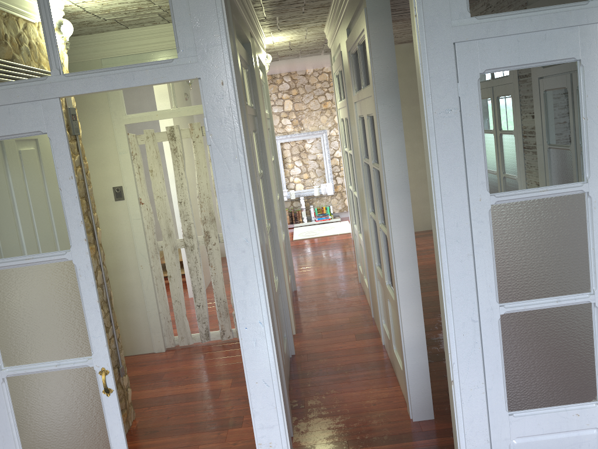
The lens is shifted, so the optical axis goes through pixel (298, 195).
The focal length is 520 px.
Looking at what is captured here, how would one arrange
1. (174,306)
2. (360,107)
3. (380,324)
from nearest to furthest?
(360,107) < (380,324) < (174,306)

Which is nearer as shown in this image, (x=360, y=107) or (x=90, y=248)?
(x=90, y=248)

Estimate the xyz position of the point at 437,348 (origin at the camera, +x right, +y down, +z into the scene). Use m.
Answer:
(1.15, 1.26, 4.28)

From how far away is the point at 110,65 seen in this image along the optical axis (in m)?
1.88

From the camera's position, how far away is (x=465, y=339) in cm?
199

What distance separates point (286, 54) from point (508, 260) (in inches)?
238

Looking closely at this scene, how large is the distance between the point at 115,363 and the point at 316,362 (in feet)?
5.30

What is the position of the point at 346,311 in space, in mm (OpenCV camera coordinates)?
(493, 1205, 5360)

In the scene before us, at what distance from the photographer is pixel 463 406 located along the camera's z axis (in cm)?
202

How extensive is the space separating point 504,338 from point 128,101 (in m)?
7.37

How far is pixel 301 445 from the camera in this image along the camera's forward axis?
3235mm

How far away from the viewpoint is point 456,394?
2.03m

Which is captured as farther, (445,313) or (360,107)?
(360,107)

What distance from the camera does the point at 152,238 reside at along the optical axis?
16.0 ft

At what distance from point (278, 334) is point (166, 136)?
2.34 m

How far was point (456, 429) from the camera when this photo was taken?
2074 millimetres

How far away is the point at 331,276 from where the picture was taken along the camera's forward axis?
6628mm

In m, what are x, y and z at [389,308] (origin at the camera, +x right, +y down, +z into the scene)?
(0.67, 0.83, 3.81)

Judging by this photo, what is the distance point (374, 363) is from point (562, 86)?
9.52ft

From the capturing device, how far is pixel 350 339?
467 cm

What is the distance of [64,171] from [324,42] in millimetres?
5400

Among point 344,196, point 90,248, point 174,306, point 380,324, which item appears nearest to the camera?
point 90,248

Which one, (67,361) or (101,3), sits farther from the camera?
(67,361)
